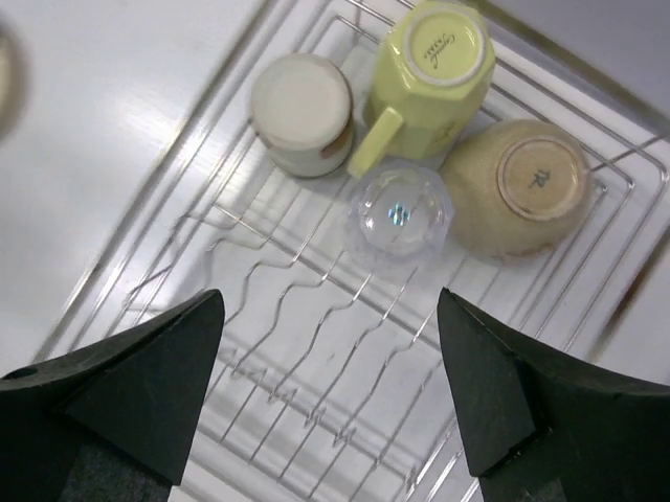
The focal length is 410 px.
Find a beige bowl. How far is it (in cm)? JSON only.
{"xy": [517, 180], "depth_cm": 26.7}
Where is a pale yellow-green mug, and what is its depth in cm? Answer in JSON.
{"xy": [436, 60], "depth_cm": 22.4}
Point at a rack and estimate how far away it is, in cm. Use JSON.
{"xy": [329, 396], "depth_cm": 36.4}
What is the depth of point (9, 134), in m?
0.365
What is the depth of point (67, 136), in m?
0.364
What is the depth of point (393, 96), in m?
0.244
